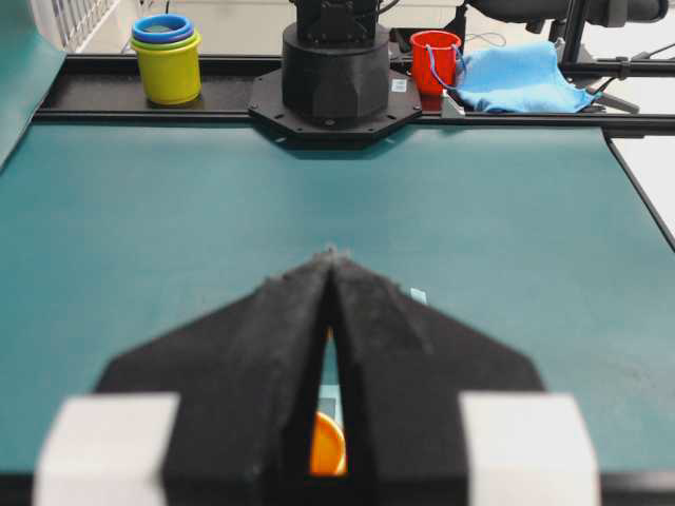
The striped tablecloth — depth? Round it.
I can't tell, because I don't see any striped tablecloth.
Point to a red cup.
439,56
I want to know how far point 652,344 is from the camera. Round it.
51 cm, roughly.
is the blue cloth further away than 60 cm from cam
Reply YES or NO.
YES
